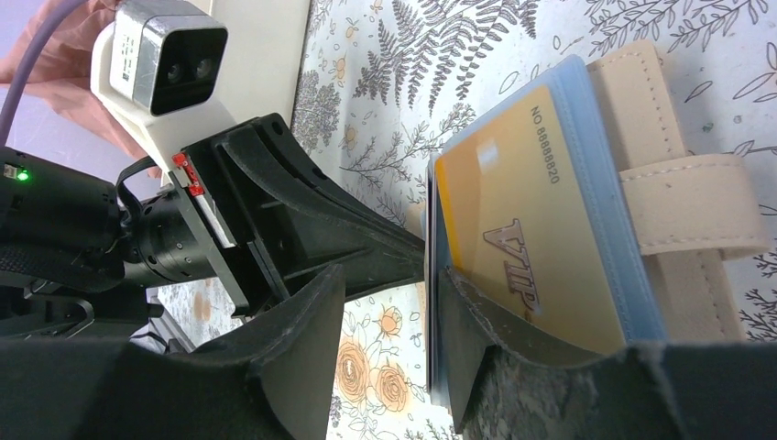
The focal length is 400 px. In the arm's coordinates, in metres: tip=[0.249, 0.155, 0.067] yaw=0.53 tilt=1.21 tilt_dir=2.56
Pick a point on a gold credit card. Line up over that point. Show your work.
Gold credit card: pixel (524, 251)
Going straight down, the gripper lands at: (490, 272)
Offset right in the picture ≈ 0.050 m
Offset up in the picture ≈ 0.007 m
Picture right, in the arm's axes = (cos(yaw), sin(yaw)) = (cos(0.53), sin(0.53)) = (0.863, 0.506)
Picture up, in the arm's axes = (-sin(yaw), cos(yaw)) = (-0.506, 0.863)
Move = offset right * picture right + offset up * picture up = 0.050 * (0.863, 0.506) + 0.007 * (-0.506, 0.863) = (0.040, 0.031) m
New position = tip + move = (0.249, 0.155) + (0.040, 0.031) = (0.289, 0.186) m
Length of the move = sqrt(0.040^2 + 0.031^2) = 0.051 m
Lined up already (within 0.02 m)? 0.051 >= 0.02, so no
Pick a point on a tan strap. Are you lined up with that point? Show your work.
Tan strap: pixel (692, 202)
Going straight down, the gripper lands at: (490, 272)
Offset right in the picture ≈ 0.090 m
Offset up in the picture ≈ 0.017 m
Picture right, in the arm's axes = (cos(yaw), sin(yaw)) = (cos(0.53), sin(0.53)) = (0.863, 0.506)
Picture up, in the arm's axes = (-sin(yaw), cos(yaw)) = (-0.506, 0.863)
Move = offset right * picture right + offset up * picture up = 0.090 * (0.863, 0.506) + 0.017 * (-0.506, 0.863) = (0.069, 0.060) m
New position = tip + move = (0.249, 0.155) + (0.069, 0.060) = (0.318, 0.215) m
Length of the move = sqrt(0.069^2 + 0.060^2) = 0.091 m
Lined up (within 0.02 m)? 0.091 >= 0.02, so no
